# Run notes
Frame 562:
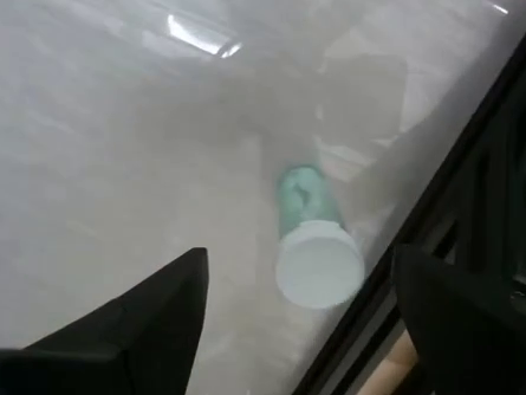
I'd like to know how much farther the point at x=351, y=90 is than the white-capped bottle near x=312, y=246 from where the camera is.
1.8 in
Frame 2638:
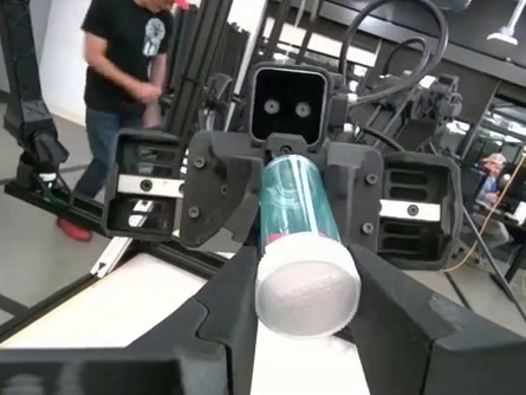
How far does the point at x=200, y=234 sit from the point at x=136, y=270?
18.3 in
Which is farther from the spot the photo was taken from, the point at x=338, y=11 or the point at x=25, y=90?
the point at x=338, y=11
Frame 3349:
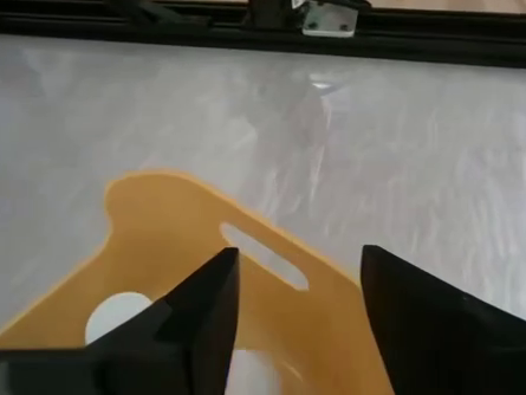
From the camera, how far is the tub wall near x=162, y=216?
7.0 in
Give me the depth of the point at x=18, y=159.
12.3 in
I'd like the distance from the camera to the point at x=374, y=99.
12.8 in
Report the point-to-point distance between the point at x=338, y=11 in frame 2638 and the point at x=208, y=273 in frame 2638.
141.5 in
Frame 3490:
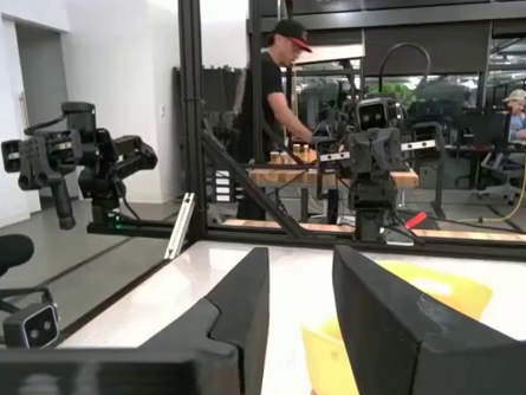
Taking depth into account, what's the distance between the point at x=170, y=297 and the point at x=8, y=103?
167.4 in
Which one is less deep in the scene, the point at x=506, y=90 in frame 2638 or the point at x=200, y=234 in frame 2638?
the point at x=200, y=234 in frame 2638
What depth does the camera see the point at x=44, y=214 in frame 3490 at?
182.5 in
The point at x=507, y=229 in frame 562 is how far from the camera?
4.1 in
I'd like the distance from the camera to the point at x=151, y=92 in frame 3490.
171.6 in
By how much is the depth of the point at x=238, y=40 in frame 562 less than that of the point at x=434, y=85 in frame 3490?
150.1 in
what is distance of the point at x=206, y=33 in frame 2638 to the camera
22.4 in
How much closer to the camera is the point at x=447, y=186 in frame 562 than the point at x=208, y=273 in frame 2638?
19.7 in
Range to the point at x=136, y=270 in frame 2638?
23.9 in
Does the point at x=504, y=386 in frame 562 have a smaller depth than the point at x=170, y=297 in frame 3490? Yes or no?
yes
